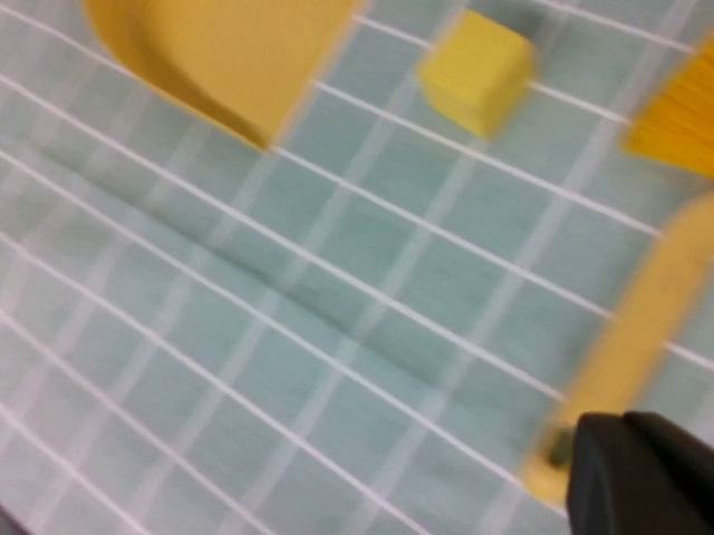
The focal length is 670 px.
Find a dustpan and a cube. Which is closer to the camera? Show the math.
Dustpan: pixel (213, 46), depth ≈ 37.1 cm
Cube: pixel (474, 73), depth ≈ 28.2 cm
Compare the depths: 28.2 < 37.1
Answer: cube
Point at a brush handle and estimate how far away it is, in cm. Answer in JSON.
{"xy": [625, 347], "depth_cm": 25.8}
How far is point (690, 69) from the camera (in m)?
0.273
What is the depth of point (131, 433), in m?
0.335
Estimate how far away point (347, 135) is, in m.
0.334
